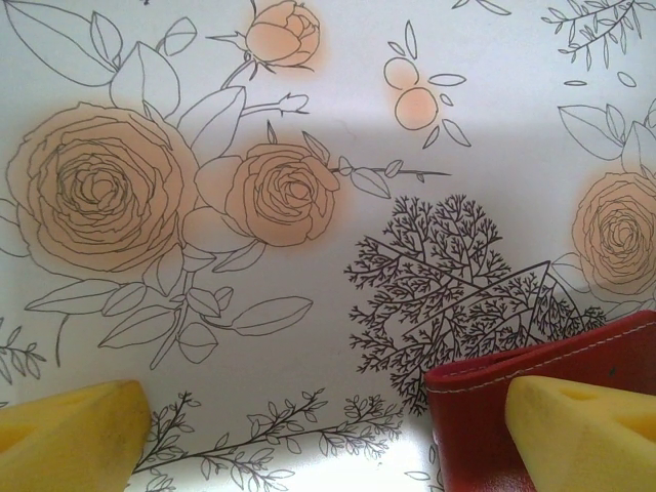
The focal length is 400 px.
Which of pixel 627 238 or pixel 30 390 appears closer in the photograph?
pixel 30 390

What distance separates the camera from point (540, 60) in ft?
0.380

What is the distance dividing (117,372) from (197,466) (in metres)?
0.030

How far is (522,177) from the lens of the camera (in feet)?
0.377

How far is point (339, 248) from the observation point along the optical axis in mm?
104

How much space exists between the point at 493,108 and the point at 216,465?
12.0 centimetres

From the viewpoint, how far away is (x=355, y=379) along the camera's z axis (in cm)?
10.5

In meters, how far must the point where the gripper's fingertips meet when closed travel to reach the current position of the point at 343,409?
0.014

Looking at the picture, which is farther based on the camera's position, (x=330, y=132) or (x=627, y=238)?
(x=627, y=238)

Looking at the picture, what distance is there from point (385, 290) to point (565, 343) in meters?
0.048

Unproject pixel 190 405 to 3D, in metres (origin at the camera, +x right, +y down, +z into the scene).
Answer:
(-0.034, 0.038, 0.096)

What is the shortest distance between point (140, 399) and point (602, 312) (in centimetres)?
13.2

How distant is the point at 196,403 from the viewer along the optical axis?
97mm

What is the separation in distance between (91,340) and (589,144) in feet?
0.481

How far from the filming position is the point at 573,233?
119mm

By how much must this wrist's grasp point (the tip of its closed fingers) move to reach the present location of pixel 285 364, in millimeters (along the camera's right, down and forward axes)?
(-13, -5, 7)

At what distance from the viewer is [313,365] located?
103 mm

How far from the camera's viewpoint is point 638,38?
0.404 feet

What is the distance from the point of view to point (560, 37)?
0.384 ft

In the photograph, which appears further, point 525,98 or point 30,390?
point 525,98

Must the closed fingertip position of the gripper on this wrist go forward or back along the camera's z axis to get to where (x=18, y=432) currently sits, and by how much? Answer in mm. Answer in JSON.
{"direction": "back", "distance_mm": 23}

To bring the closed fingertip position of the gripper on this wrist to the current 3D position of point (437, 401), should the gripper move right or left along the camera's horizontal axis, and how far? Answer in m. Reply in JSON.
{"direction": "right", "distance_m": 0.025}

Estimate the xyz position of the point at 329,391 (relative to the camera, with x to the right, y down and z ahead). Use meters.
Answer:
(-0.001, 0.038, 0.104)

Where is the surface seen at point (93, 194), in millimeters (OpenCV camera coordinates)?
(-55, -12, 91)

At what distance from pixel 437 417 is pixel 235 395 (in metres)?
0.052
